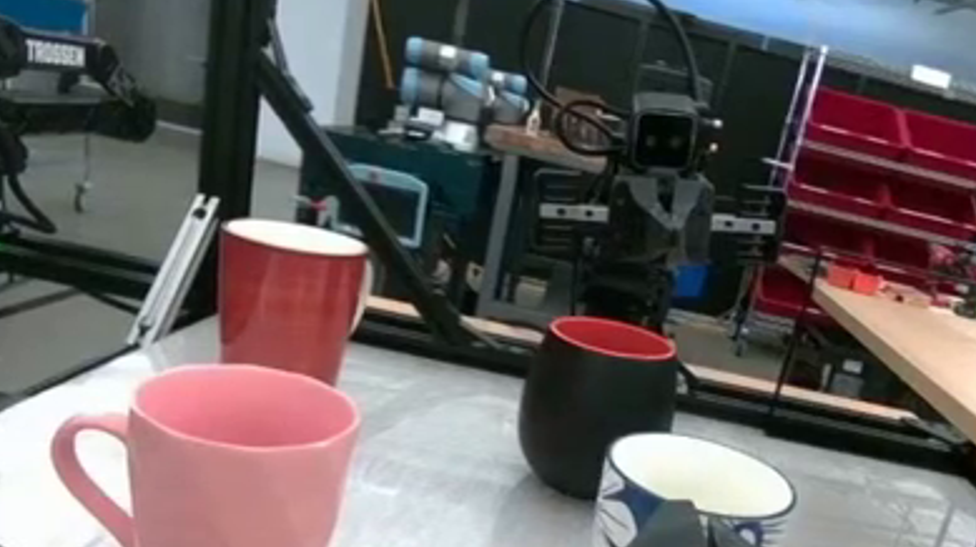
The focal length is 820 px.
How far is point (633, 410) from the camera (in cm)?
51.4
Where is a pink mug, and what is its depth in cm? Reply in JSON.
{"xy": [219, 488], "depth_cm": 30.3}
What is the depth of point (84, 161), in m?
4.908
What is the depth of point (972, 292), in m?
3.401
